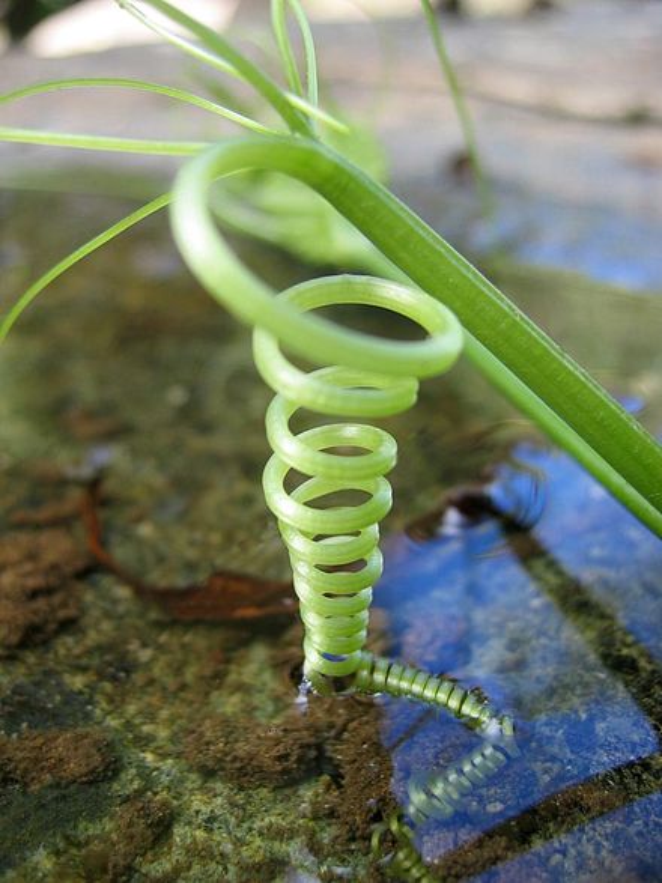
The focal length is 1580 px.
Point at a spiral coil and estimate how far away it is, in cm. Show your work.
Position in the image: (334, 468)
Edges: (316, 685), (358, 279)
Apparent span = √((358 - 316)² + (685 - 279)²) = 408 px
True span ≈ 3.8 cm
Depth = focal length × true span / apparent span = 1580 × 3.8 / 408 = 14.7 cm
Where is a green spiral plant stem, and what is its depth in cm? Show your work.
Position in the image: (431, 692)
Edges: (358, 665), (513, 727)
Apparent span = √((513 - 358)² + (727 - 665)²) = 167 px
True span ≈ 1.7 cm
Depth = focal length × true span / apparent span = 1580 × 1.7 / 167 = 16.1 cm
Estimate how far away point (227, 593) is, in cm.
18.5
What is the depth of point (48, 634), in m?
0.175
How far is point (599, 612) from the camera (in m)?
0.172
